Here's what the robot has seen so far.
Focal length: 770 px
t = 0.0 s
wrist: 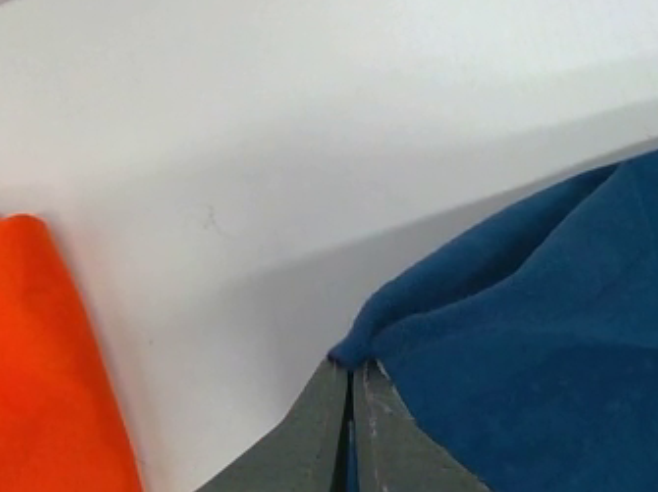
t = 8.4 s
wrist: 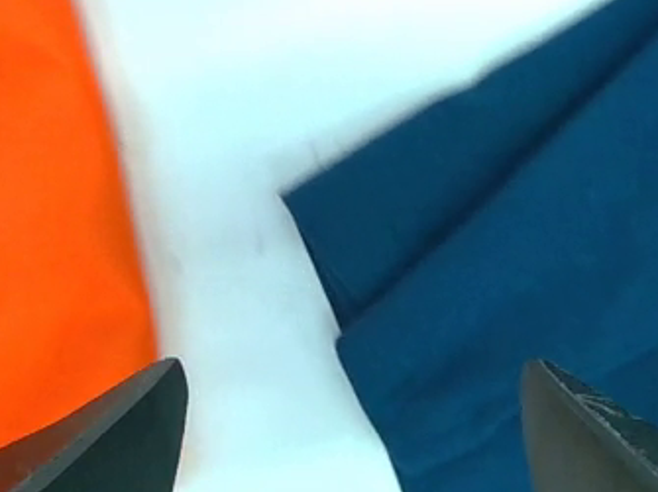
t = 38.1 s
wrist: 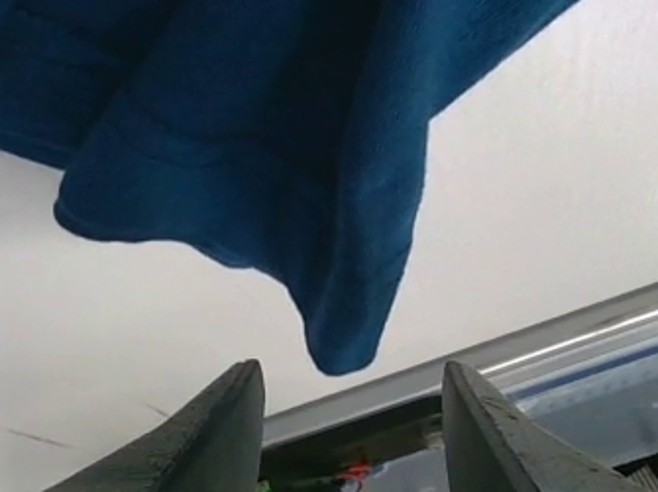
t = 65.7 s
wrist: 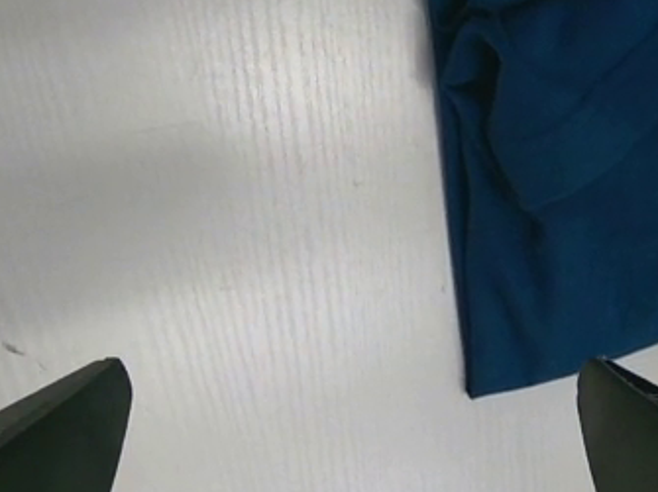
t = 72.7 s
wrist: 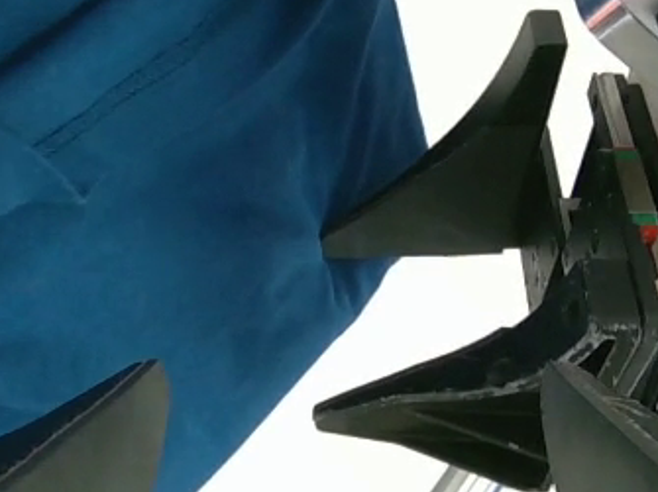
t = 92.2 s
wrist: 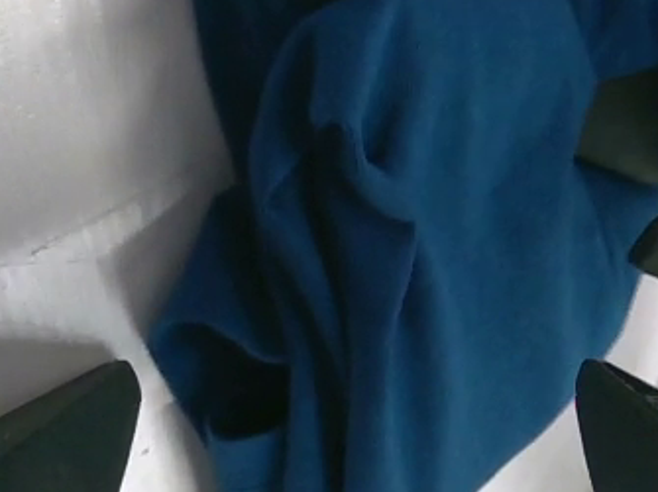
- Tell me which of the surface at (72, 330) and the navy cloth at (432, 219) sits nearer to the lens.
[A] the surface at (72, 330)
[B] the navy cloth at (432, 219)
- [A] the surface at (72, 330)
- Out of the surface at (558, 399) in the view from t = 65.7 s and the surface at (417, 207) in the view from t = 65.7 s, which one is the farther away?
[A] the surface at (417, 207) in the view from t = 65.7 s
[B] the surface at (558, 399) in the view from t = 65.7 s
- [B] the surface at (558, 399) in the view from t = 65.7 s
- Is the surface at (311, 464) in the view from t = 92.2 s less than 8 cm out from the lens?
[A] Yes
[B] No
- [B] No
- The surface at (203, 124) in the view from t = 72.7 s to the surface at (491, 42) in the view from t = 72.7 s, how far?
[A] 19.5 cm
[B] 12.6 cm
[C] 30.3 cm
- [A] 19.5 cm
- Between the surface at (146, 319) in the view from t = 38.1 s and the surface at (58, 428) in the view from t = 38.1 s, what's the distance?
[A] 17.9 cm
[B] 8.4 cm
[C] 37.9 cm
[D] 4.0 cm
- [B] 8.4 cm
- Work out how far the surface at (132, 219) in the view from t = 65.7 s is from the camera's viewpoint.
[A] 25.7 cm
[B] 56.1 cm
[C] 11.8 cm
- [A] 25.7 cm
